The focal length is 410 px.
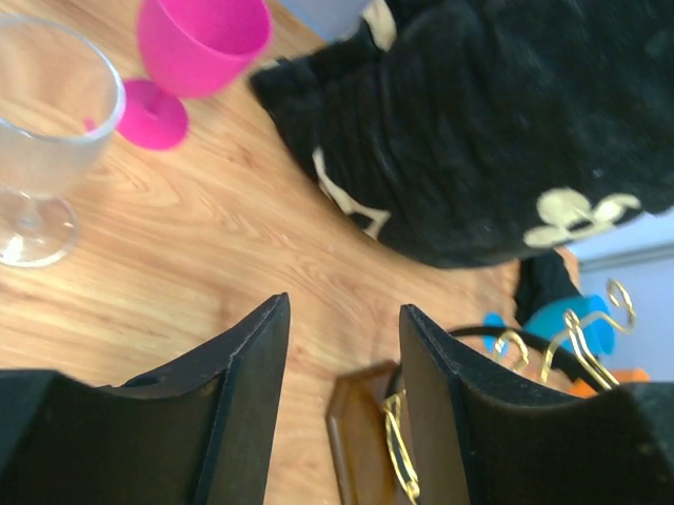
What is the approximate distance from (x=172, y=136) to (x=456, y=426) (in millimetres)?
414

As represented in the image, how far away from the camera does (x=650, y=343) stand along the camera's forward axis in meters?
0.828

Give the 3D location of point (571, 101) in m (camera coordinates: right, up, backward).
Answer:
(0.162, 0.110, -0.289)

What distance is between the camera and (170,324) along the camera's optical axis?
0.368 meters

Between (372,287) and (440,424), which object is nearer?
(440,424)

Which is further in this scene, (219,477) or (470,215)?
(470,215)

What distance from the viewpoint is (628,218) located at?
1.234 ft

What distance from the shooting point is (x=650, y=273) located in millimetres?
884

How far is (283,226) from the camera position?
0.470 m

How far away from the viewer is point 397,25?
0.384 m

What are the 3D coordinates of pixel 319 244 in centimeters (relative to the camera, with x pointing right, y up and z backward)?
(-2.9, 1.4, -49.6)

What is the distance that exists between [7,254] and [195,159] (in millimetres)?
181

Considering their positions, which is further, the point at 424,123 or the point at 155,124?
the point at 155,124

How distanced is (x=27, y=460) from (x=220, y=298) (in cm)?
38.3

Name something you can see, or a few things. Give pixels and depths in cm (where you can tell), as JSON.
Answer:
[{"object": "black pillow", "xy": [474, 126], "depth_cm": 33.6}, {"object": "pink glass", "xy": [200, 43]}]

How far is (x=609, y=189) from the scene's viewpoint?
326 millimetres

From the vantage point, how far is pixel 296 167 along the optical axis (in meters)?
0.500

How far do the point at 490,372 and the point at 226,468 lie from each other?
0.054 meters
